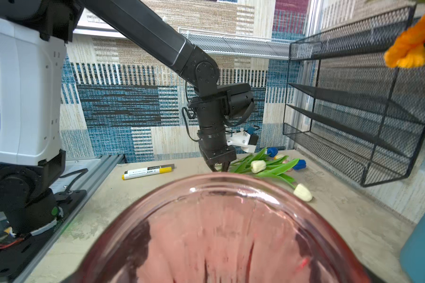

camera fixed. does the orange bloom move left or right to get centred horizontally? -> Left
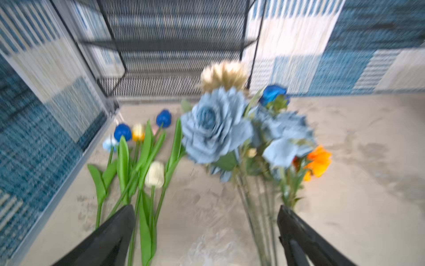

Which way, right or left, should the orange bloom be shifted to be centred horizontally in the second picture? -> Left
